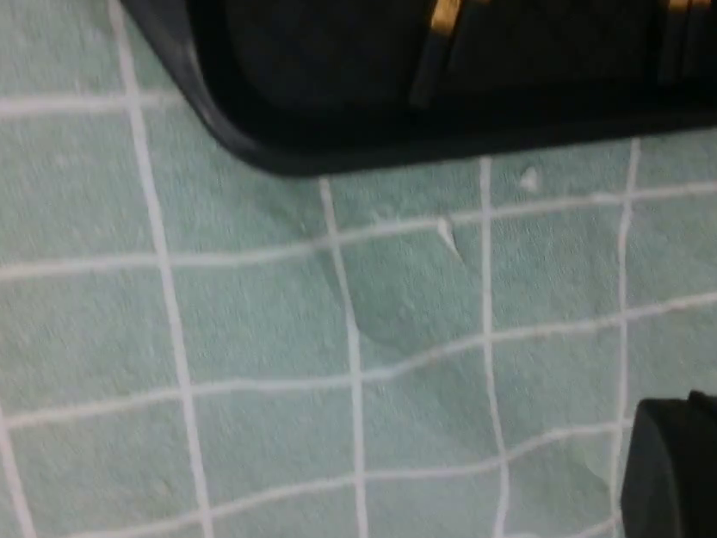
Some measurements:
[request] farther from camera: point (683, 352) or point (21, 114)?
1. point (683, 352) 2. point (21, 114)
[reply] 1
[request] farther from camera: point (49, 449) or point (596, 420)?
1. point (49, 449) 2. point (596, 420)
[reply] 2
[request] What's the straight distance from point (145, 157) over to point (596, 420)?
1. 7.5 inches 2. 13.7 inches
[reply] 1
